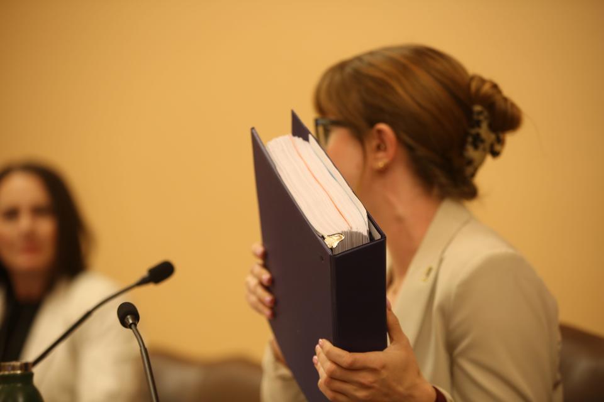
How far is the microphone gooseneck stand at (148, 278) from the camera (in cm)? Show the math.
Edge pixels: (31, 362), (174, 267)
Real span ≈ 19.5 cm
Span in the image = sqrt((174 - 31)^2 + (362 - 267)^2) = 172 px
Focal length ≈ 1940 px
Distance from the camera = focal length * real span / span in the image = 1940 * 19.5 / 172 = 219.9 cm
